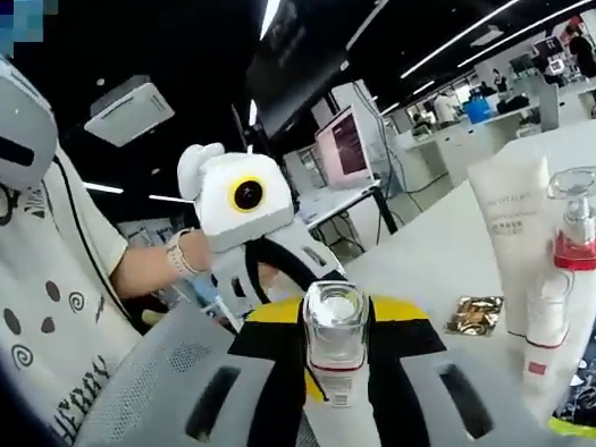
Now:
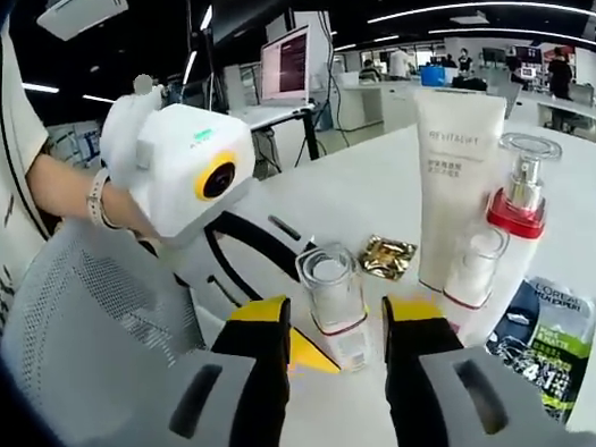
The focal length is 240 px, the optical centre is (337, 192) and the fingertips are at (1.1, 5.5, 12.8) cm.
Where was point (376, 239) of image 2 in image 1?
[465, 300]
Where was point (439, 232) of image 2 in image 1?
[516, 286]
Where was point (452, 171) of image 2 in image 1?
[515, 229]
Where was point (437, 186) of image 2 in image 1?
[506, 246]
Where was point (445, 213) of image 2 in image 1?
[518, 269]
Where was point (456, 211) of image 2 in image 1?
[527, 264]
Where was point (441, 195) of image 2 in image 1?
[511, 253]
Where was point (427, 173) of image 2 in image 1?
[495, 236]
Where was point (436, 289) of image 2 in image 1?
[522, 336]
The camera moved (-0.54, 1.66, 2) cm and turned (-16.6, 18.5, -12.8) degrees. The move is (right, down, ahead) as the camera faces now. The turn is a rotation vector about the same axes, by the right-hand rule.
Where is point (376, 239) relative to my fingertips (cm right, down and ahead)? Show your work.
Match in image 1: (465, 300)
Lens distortion: too large to triangulate
Estimated depth: about 30.4 cm
Right of the camera: about 5.0 cm
Down from the camera: about 6.2 cm
Offset = (right, down, depth) - fingertips = (5.0, 6.2, 30.4) - (1.1, 5.5, 12.8) = (3.9, 0.7, 17.6) cm
Is that point where the fingertips would close? no
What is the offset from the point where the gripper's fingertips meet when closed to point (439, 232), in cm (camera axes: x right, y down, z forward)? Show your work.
Match in image 1: (516, 286)
Lens distortion: too large to triangulate
Estimated depth: about 15.6 cm
Right of the camera: about 7.2 cm
Down from the camera: about 2.8 cm
Offset = (right, down, depth) - fingertips = (7.2, 2.8, 15.6) - (1.1, 5.5, 12.8) = (6.1, -2.7, 2.8) cm
Is that point where the fingertips would close? no
